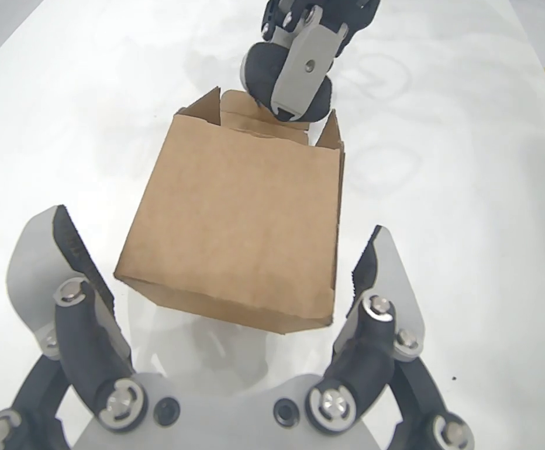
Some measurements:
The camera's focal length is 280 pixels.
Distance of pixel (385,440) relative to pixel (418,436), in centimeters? Approximately 11.8 centimeters.
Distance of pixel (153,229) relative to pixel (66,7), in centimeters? Approximately 33.7 centimeters.
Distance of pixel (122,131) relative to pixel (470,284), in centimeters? Approximately 28.6 centimeters.
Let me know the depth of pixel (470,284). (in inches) Estimated at 8.5 inches.
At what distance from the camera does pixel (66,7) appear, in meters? I'd say 0.255 meters.
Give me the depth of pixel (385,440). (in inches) The camera is 6.4 inches from pixel (385,440).
